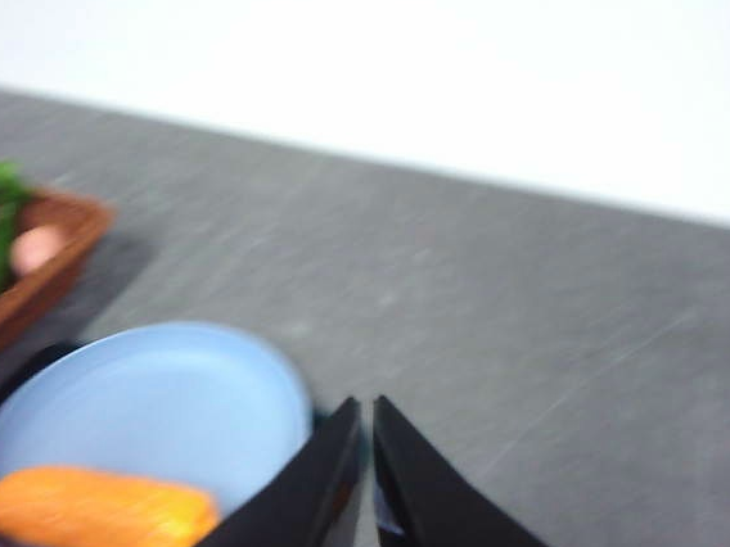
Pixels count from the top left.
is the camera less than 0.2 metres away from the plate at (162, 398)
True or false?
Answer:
False
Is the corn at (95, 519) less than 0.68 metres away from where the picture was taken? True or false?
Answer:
True
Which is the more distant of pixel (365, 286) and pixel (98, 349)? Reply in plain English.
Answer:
Pixel (365, 286), it's more distant.
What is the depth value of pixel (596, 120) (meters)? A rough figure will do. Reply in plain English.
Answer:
Somewhere near 0.68 metres.
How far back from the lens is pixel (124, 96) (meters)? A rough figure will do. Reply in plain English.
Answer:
The camera is 0.81 metres from pixel (124, 96).
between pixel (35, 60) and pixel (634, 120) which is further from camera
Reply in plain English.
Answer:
My answer is pixel (35, 60).
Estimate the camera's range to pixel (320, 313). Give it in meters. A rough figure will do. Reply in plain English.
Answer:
Close to 0.53 metres.
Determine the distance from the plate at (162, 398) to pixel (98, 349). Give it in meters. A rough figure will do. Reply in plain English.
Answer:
About 0.06 metres.
